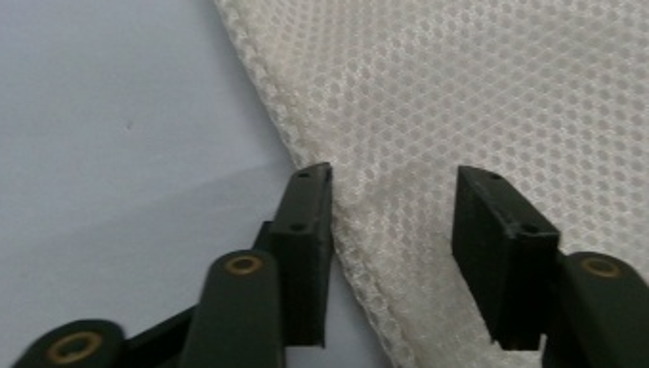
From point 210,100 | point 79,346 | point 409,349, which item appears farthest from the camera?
point 210,100

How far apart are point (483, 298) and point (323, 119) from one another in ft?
0.198

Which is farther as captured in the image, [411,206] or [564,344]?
[411,206]

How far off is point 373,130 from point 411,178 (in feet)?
0.055

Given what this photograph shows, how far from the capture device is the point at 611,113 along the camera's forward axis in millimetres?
122

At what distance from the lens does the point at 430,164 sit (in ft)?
0.366

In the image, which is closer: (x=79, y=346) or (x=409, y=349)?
(x=79, y=346)

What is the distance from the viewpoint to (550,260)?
0.068 metres

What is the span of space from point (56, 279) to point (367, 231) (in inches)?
3.04

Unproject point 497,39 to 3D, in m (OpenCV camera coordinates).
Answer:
(0.055, -0.046, 0.129)

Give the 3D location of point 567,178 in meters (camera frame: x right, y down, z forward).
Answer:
(0.070, -0.002, 0.114)

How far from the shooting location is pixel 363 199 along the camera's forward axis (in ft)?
0.346

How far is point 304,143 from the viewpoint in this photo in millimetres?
105

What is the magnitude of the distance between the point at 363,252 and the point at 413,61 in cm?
5.9

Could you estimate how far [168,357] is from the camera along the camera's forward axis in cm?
6.5

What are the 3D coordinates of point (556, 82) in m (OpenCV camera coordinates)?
(0.073, -0.032, 0.126)

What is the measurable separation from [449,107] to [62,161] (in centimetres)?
10.7

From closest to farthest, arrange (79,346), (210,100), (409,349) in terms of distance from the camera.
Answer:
1. (79,346)
2. (409,349)
3. (210,100)

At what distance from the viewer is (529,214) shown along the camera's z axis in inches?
2.90

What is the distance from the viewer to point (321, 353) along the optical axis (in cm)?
10.7

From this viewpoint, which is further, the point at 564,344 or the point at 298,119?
the point at 298,119

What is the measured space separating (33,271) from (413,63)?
0.114m

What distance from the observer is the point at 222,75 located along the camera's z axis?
129mm
